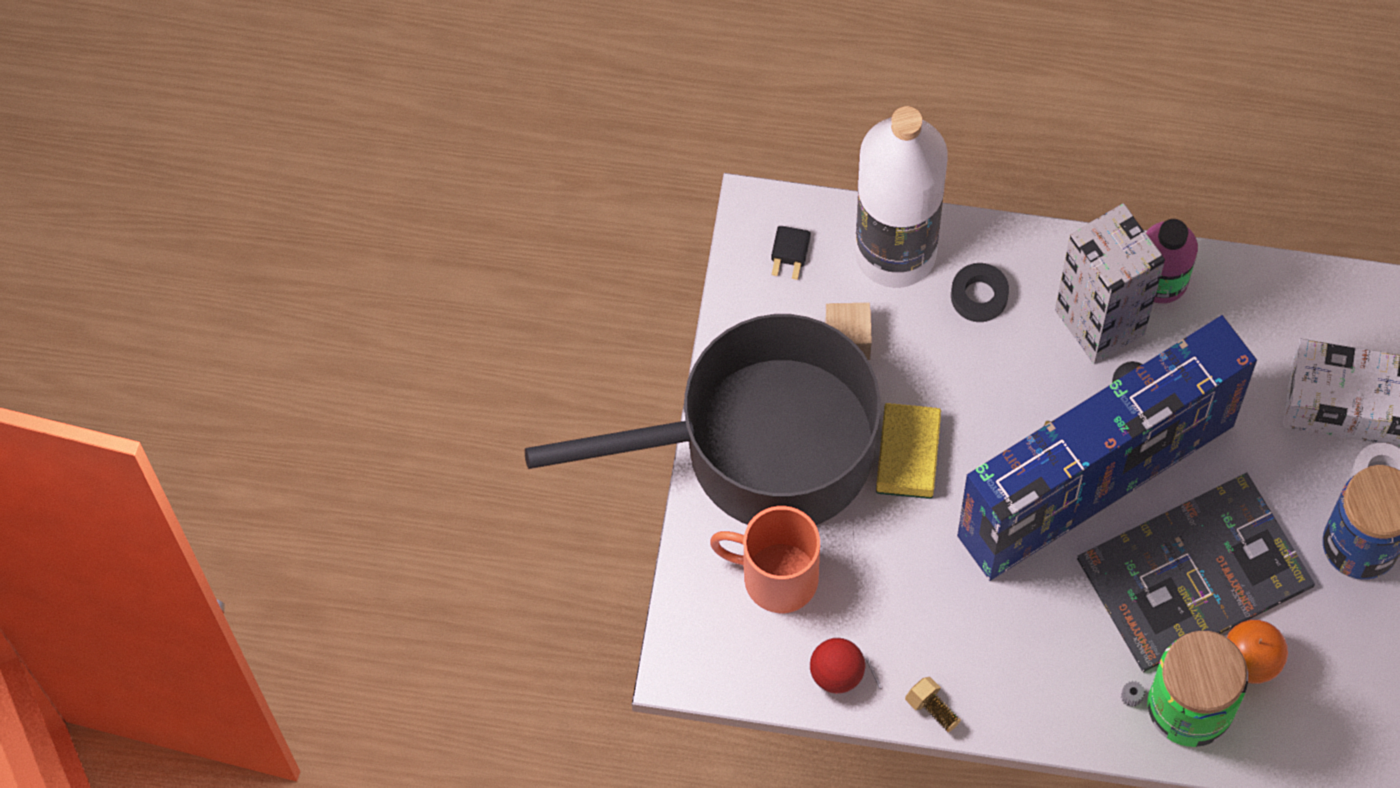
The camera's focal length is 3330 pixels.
> What's the range from the camera to pixel <678, 348>?
(1) 11.11 metres
(2) 7.03 metres
(3) 4.45 metres
3
> How far from the camera would you say the bolt at <931, 703> is?
(1) 1.20 metres
(2) 2.01 metres
(3) 0.72 metres
(4) 3.36 metres
4
> Distance, the bolt at <931, 703> to the gear at <1132, 698>?
(1) 0.06 metres
(2) 0.20 metres
(3) 0.11 metres
(4) 0.03 metres
2
> Which is farther from the spot the photo was taken from, pixel <1354, 542> or pixel <602, 662>?
(1) pixel <1354, 542>
(2) pixel <602, 662>
2
